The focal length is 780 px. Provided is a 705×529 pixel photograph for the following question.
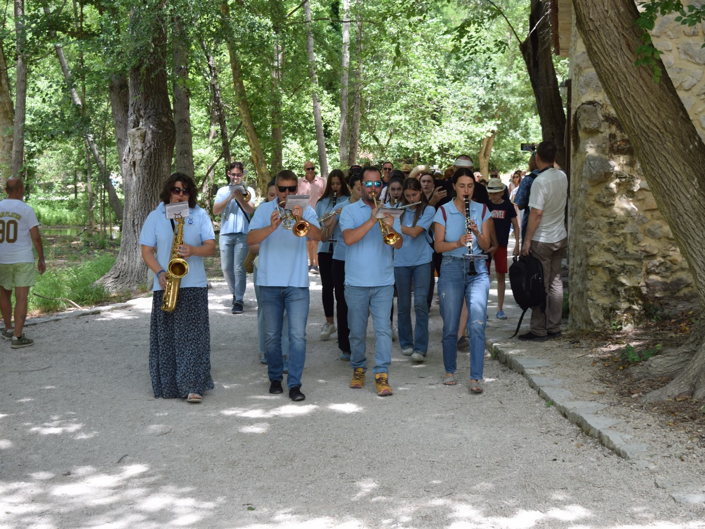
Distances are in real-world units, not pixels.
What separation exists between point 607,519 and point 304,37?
16.2m

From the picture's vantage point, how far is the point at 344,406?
6443 millimetres

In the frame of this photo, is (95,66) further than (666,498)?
Yes

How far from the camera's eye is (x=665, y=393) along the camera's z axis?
579cm

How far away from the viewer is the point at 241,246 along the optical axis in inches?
419

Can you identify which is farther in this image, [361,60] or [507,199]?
[361,60]

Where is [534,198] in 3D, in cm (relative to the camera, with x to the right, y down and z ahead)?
(189, -69, 811)

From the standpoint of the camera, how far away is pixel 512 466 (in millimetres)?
4992

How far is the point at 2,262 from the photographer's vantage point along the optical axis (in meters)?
8.57

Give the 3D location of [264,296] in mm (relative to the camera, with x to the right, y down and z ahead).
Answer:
(-744, 271, 6666)

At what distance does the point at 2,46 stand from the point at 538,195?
12190mm

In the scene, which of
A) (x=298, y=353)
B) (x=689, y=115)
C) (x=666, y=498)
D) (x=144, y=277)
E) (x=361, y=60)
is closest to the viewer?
(x=666, y=498)

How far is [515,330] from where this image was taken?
29.0ft

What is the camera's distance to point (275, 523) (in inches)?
166

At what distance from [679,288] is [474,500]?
4.78 metres

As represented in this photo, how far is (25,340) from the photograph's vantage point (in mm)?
8896

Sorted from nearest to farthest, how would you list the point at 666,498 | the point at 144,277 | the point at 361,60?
the point at 666,498 < the point at 144,277 < the point at 361,60

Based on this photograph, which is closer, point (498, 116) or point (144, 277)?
point (144, 277)

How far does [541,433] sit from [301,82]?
16662mm

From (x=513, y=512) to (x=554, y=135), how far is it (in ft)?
31.8

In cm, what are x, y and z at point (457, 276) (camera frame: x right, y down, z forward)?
(94, 11, 697)

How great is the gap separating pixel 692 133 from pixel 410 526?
364 centimetres

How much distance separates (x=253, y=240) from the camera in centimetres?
648
